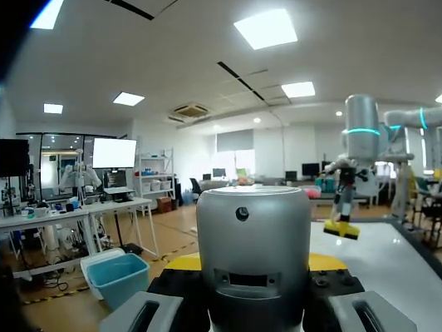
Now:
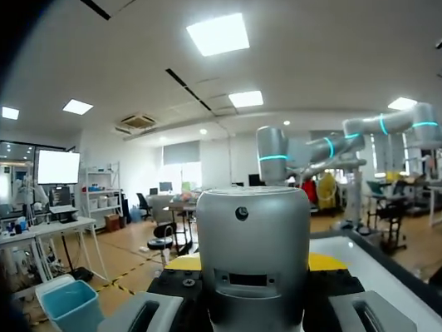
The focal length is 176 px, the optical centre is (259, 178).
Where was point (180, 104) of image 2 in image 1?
[233, 94]
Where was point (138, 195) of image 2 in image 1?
[191, 179]
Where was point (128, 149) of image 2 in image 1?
[181, 136]
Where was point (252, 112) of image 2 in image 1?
[306, 102]
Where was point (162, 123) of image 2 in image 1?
[215, 112]
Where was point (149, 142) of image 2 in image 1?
[203, 130]
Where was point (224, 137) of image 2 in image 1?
[278, 126]
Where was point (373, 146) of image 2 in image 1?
[423, 140]
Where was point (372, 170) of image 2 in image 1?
[421, 167]
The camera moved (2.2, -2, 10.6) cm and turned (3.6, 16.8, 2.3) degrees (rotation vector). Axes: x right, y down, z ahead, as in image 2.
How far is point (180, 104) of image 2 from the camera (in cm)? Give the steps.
Same point in image 1: (233, 94)
Lens distortion: too large to triangulate
Estimated depth ~ 308.4 cm
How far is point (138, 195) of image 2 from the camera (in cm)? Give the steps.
Same point in image 1: (191, 179)
Lens distortion: too large to triangulate
Estimated depth ~ 431.9 cm
